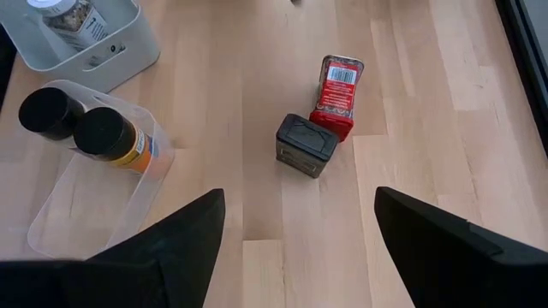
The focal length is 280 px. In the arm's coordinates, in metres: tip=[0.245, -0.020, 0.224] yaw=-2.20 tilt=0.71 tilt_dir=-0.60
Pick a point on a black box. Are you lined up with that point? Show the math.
Black box: at (306, 142)
Going straight down, the gripper lands at: (287, 235)
Error right in the image ≈ 0.019 m
Error up in the image ≈ 0.083 m
Image right, in the arm's axes = (cos(yaw), sin(yaw)) = (cos(-2.20), sin(-2.20)) = (-0.589, -0.808)
Image up, in the arm's axes = (-sin(yaw), cos(yaw)) = (0.808, -0.589)
Move = error right * image right + error up * image up = 0.019 * (-0.589, -0.808) + 0.083 * (0.808, -0.589) = (0.056, -0.064) m
Goal = tip + move = (0.245, -0.020) + (0.056, -0.064) = (0.301, -0.084) m
Distance to move = sqrt(0.056^2 + (-0.064)^2) = 0.085 m
Lined up (within 0.02 m)? 0.085 >= 0.02, so no
